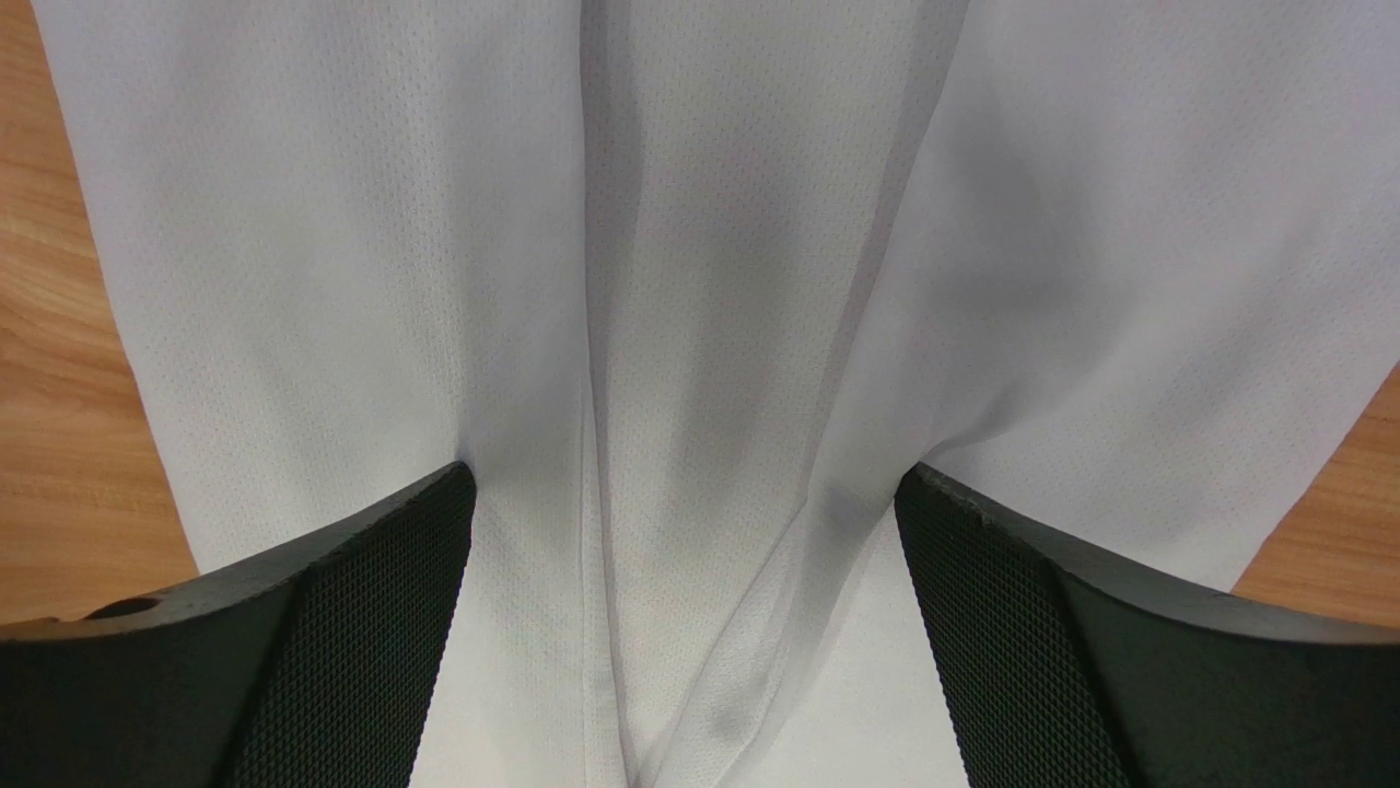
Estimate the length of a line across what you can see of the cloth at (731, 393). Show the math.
Physical size ≈ 24.0 cm
Opposite edges: (141, 393), (1374, 393)
Size in the image = 1374 - 141 = 1233 px
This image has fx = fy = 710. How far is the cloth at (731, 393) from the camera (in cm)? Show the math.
Distance = focal length * physical size / size in the image = 710 * 24.0 / 1233 = 13.8 cm
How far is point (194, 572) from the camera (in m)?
0.17
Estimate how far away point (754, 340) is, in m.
0.13
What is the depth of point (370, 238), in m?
0.12
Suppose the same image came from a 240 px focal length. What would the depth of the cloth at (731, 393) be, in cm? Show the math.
Distance = focal length * physical size / size in the image = 240 * 24.0 / 1233 = 4.7 cm
